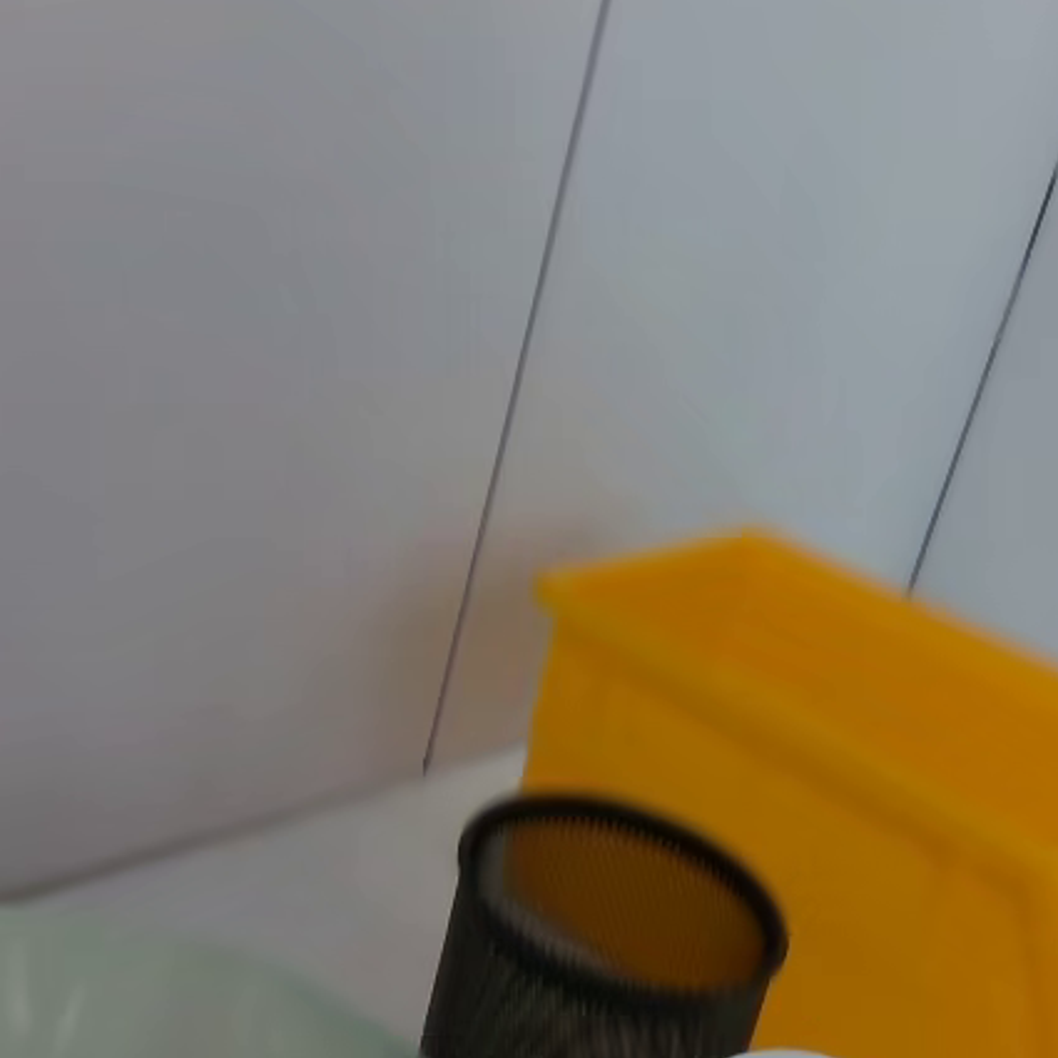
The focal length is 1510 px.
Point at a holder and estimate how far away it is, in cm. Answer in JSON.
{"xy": [611, 944], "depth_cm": 41.7}
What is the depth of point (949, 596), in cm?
88.1
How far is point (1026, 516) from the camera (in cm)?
84.7
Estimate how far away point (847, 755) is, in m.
0.44
